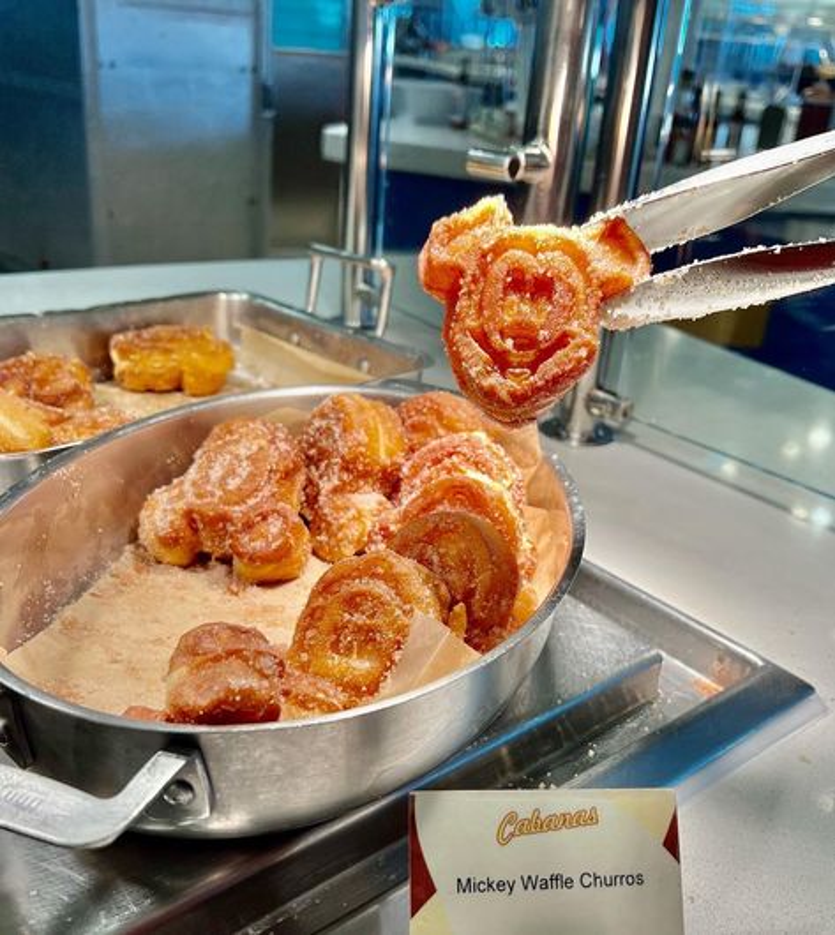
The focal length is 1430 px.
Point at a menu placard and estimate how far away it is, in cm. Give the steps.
Location: (544, 863)
Edge pixels: (410, 863), (678, 863)
Apparent span = 678 − 410 = 268 px
True span ≈ 9.1 cm
Distance from the camera = focal length × true span ÷ apparent span = 1430 × 9.1 ÷ 268 = 48.6 cm
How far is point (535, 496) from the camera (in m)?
0.709
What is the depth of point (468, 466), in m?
0.687
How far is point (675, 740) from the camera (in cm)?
60.7
